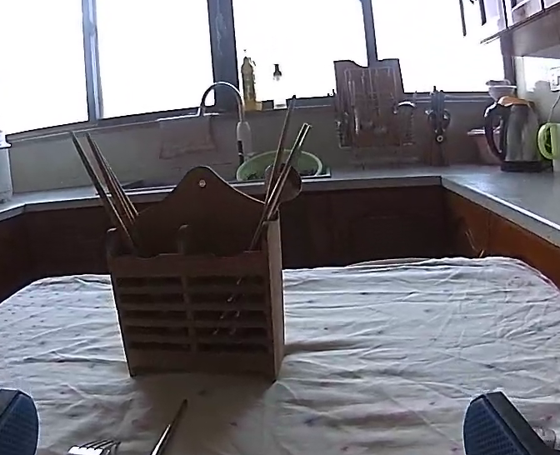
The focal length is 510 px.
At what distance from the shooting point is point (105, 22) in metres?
2.293

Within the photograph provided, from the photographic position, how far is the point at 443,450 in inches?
12.16

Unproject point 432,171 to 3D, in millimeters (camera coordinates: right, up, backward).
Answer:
(510, 188, -1654)

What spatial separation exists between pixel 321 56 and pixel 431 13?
558mm

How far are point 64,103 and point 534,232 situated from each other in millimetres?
2267

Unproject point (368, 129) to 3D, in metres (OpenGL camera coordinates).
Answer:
(0.336, 0.369, -1.896)

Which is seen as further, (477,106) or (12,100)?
(12,100)

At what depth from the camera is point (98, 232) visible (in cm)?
166.4

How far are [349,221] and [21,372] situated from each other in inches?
48.63

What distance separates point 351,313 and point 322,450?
10.41 inches

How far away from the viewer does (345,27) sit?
86.44 inches

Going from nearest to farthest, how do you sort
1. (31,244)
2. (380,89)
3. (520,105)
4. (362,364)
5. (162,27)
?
1. (362,364)
2. (520,105)
3. (31,244)
4. (380,89)
5. (162,27)

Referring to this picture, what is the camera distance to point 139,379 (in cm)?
43.8

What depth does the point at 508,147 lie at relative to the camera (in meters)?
1.550

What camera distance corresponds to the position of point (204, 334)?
0.441 metres

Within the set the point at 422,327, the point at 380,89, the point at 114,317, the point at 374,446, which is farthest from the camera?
the point at 380,89

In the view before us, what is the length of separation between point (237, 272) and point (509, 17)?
4.709 ft

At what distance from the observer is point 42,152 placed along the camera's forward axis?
2.258 meters

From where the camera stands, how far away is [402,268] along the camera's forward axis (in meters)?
0.725

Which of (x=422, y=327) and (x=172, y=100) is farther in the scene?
(x=172, y=100)

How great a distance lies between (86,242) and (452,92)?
1.633 metres

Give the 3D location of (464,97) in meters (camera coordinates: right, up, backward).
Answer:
(0.815, 0.574, -2.109)

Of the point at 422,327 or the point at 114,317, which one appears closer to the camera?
the point at 422,327
